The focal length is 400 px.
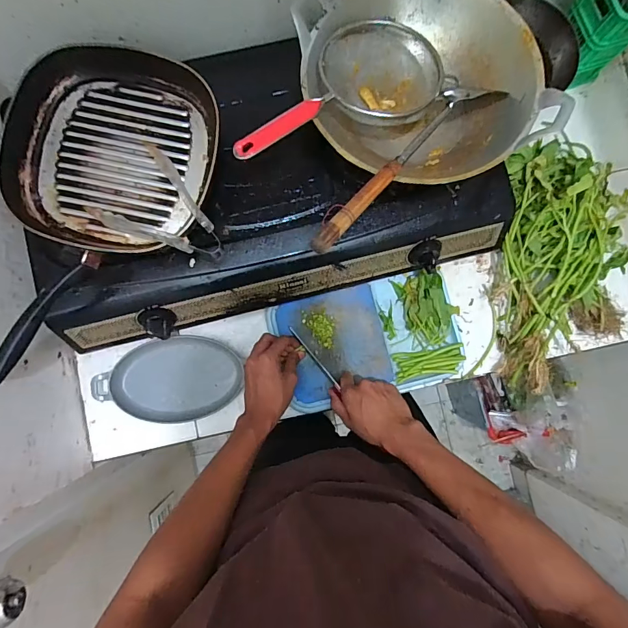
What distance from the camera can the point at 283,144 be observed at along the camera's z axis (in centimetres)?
58.6

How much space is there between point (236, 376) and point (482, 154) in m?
0.495

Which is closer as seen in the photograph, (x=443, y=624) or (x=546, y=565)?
(x=443, y=624)

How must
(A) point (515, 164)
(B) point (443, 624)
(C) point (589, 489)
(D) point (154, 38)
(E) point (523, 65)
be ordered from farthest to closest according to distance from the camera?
(C) point (589, 489)
(A) point (515, 164)
(D) point (154, 38)
(E) point (523, 65)
(B) point (443, 624)

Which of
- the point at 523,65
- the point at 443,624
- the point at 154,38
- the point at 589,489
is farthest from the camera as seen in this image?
the point at 589,489

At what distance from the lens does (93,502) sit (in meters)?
0.780

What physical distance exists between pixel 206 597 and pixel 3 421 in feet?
1.191

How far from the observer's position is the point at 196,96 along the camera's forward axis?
554 mm

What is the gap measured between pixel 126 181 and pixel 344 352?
0.408 meters

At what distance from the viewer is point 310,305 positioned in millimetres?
669

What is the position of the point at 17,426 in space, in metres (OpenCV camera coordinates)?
(-0.379, 0.144, 0.516)

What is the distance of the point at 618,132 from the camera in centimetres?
76.7

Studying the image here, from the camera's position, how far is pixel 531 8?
0.671m

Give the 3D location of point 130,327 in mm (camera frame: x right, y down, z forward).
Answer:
(-279, 21, 614)

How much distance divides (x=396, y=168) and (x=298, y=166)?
181 millimetres

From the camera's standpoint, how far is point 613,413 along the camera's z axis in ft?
3.247

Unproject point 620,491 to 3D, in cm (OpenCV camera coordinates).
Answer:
(75.8, 43.8, 100.0)

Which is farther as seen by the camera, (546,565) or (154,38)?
(154,38)

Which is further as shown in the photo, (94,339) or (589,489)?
(589,489)

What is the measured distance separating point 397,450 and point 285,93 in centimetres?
53.5

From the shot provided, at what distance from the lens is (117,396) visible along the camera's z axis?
65.6cm

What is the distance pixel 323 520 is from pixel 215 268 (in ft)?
1.211

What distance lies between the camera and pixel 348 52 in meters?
0.545
